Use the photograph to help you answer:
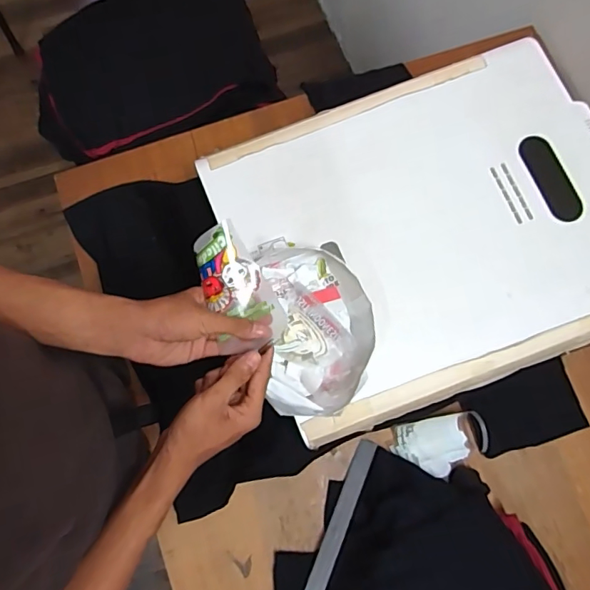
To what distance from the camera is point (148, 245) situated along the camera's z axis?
74.1 centimetres

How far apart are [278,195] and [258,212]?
0.035m

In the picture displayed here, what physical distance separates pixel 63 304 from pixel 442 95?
56.0cm

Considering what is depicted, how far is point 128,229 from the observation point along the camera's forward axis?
0.738 meters

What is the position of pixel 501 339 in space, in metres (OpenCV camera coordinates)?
(0.245, 0.054, 0.626)

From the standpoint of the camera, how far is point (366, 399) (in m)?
0.599

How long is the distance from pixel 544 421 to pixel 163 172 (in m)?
0.721

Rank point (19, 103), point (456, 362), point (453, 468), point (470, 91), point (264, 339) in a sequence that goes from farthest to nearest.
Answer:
point (19, 103), point (453, 468), point (470, 91), point (456, 362), point (264, 339)

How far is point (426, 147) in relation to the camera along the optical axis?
0.664 metres

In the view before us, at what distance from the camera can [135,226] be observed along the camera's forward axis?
29.07 inches

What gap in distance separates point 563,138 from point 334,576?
0.665 m

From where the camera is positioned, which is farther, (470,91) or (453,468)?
(453,468)

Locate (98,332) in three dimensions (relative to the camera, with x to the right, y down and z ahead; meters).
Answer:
(-0.184, 0.035, 0.426)

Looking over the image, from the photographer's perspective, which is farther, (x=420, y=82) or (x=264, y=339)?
(x=420, y=82)

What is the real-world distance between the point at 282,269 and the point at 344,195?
134mm

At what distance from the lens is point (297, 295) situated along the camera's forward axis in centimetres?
59.5

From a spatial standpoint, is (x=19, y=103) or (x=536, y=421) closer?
(x=536, y=421)

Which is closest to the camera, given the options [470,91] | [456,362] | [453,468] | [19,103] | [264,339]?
[264,339]

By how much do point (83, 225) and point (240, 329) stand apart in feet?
1.353

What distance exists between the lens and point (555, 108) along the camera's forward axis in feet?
2.304

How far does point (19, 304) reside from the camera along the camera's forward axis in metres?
0.390

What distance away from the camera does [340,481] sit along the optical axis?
741mm

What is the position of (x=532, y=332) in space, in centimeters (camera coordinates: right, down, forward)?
(28.2, 4.4, 63.0)
